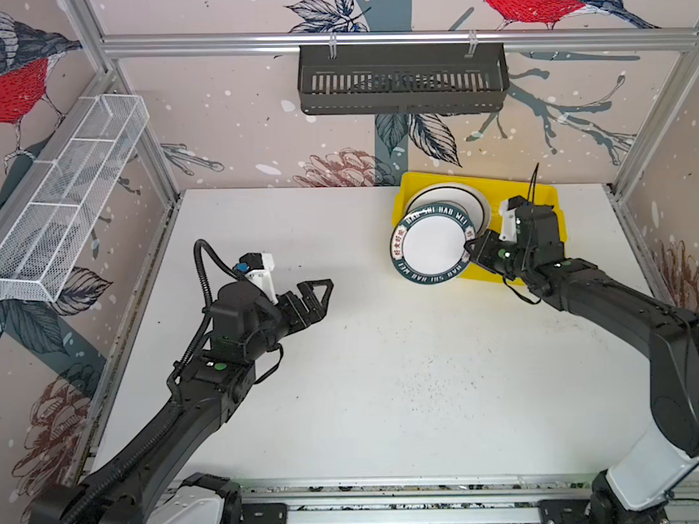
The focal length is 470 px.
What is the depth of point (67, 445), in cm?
86.2
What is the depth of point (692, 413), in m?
0.47
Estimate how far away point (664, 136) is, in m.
1.13
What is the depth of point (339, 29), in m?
0.99
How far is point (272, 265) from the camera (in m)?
0.78
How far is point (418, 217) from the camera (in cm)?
101.2
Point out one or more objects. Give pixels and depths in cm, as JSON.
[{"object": "aluminium rail frame", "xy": [418, 521], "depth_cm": 75.6}, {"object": "white wire mesh basket", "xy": [41, 247], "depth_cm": 73.3}]
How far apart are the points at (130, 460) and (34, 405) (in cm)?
45.9
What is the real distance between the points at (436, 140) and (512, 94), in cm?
20.9
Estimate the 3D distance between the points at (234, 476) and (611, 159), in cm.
113.9
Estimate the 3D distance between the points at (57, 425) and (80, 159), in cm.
48.2
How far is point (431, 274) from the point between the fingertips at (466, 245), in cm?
9.2
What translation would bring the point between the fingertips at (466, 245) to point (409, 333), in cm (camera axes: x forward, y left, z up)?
3.5, 11.0, -18.6
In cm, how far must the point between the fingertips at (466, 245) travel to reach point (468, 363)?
23.4
